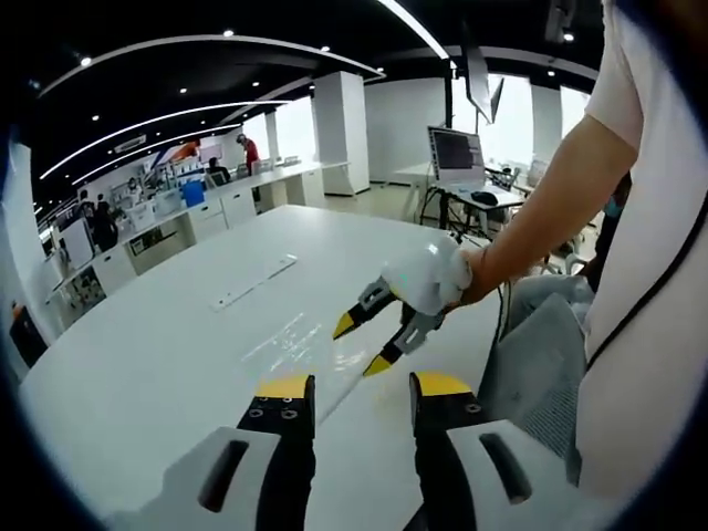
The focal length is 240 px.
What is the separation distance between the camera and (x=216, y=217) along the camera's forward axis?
209.0cm

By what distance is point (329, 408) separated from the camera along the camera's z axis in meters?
0.300

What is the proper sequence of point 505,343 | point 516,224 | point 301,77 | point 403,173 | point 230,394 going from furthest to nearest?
1. point 301,77
2. point 403,173
3. point 505,343
4. point 230,394
5. point 516,224

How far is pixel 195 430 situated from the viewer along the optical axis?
0.232 m

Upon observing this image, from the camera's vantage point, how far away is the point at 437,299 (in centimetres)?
20.4

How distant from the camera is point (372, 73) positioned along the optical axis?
3465 mm

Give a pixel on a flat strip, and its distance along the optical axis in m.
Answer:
[254, 281], 0.612 m

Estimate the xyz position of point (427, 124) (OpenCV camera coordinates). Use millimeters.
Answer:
(1294, -2677, 3750)

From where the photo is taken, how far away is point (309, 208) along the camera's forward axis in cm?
119.3

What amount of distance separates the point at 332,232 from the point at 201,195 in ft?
6.534

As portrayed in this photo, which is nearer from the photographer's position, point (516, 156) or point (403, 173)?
point (403, 173)

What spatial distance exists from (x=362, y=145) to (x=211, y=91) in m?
3.455

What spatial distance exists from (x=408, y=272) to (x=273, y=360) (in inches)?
12.32

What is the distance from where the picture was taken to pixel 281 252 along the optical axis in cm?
75.5

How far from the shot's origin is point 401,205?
141.37 inches

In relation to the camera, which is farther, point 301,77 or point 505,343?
point 301,77

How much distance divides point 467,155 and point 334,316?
0.882 metres

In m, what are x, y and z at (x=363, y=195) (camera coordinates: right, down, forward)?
(0.072, -1.324, 4.316)
